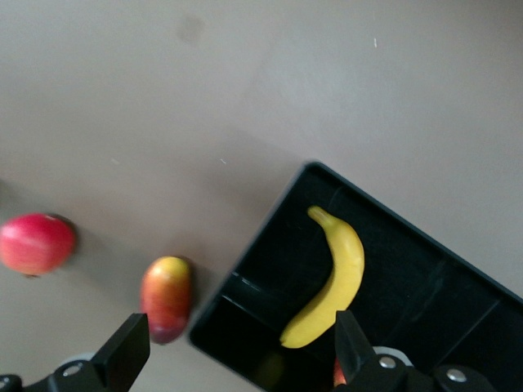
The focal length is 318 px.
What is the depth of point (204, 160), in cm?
40.8
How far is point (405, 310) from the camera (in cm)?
42.2
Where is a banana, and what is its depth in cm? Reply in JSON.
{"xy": [330, 282], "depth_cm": 39.6}
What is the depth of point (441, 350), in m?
0.43
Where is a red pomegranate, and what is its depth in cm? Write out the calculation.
Position in the image: (36, 242)
Endpoints: (38, 213), (38, 275)
Size in pixels = 275 − 213 = 62 px
Real size ≈ 8.0 cm
Depth = focal length × real size / size in pixels = 318 × 8.0 / 62 = 41.0 cm
